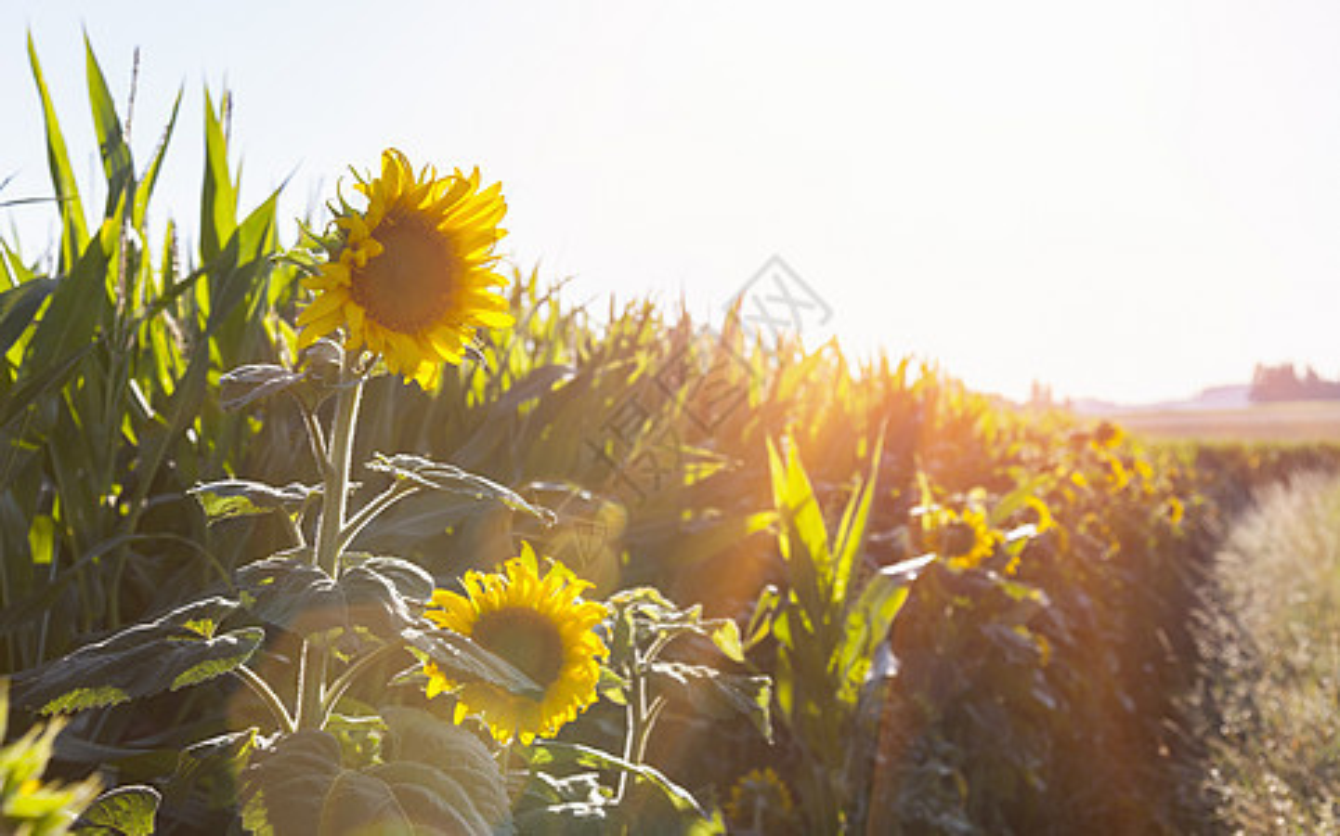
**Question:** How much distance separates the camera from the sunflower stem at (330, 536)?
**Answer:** Somewhere near 1063mm.

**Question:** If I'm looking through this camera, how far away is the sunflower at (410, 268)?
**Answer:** 1064mm.

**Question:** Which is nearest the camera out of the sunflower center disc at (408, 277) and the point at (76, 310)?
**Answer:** I'd say the sunflower center disc at (408, 277).

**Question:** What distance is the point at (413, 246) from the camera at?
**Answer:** The camera is 1065mm from the point at (413, 246).

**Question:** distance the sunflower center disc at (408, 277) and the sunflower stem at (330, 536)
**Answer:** Best guess: 192mm.

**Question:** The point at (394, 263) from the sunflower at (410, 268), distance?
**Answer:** It's about 14mm.

